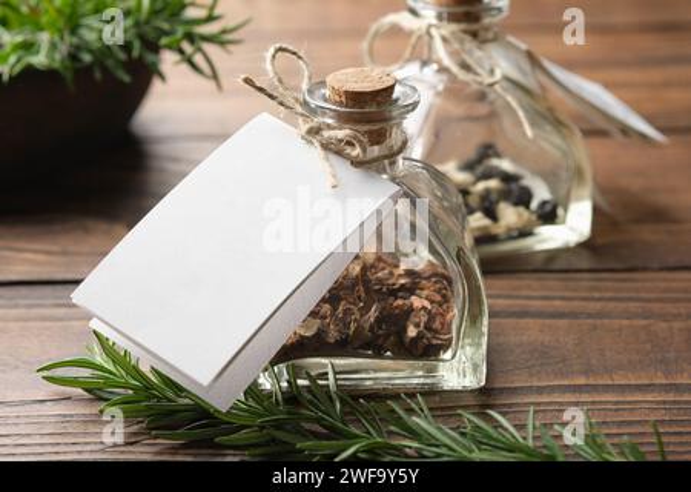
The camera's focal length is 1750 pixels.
[request] What distance separates the glass bottle at [400, 277] from the camera?
[reply] ~24.0 in
[request] If I'm looking through this camera, how far away is the knotted twine bow at [317, 126]?
[reply] ~23.5 in
[request] the depth at the white paper tag at [232, 260]?
[reply] ~22.8 in
[request] Let me know the depth of the cork stopper at [363, 93].
[reply] ~23.1 in
[request] Can you see whether the surface at [584, 272] or the rosemary sprig at [320, 422] is farther from the camera?
[reply] The surface at [584, 272]
